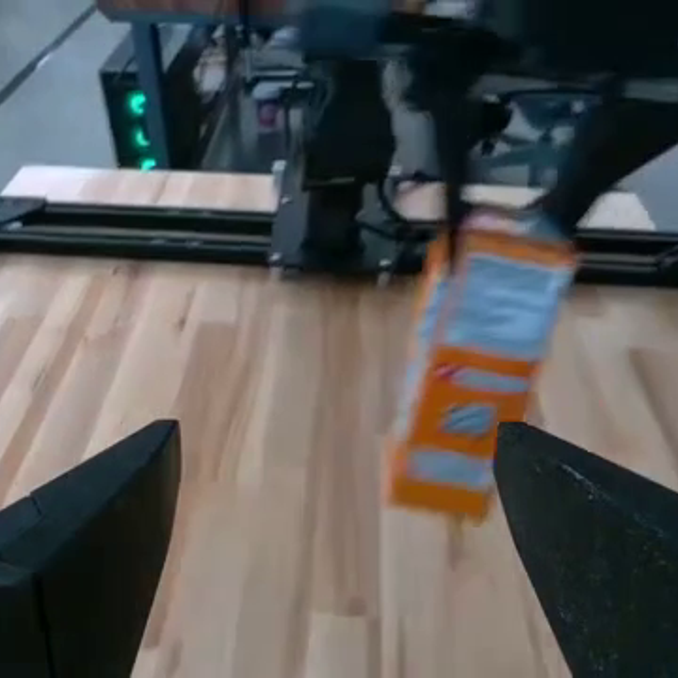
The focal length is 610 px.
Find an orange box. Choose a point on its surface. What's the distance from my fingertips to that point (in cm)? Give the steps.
Where the fingertips would meet: at (346, 450), depth ≈ 11.0 cm
Orange box: at (494, 300), depth ≈ 21.5 cm
Ahead = object depth − fingertip depth = 21.5 − 11.0 = 10.5 cm
Right of the fingertips ≈ 6.2 cm
Down from the fingertips ≈ -3.4 cm
Distance = √(ahead² + right² + down²) = √(10.5² + 6.2² + (-3.4)²) = 12.7 cm
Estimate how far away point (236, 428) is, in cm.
48.2
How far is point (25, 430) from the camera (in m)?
0.480
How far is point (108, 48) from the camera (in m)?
3.689
